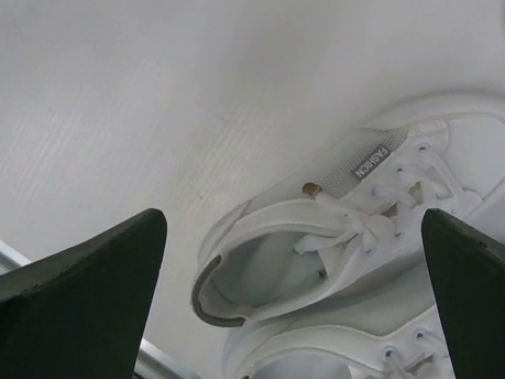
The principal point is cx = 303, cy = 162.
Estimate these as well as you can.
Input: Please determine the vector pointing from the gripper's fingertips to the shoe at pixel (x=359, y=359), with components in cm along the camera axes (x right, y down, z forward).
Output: (3.4, 8.7, 8.4)
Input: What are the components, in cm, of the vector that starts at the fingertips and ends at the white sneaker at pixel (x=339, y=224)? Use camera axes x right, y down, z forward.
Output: (2.3, 1.3, 8.3)
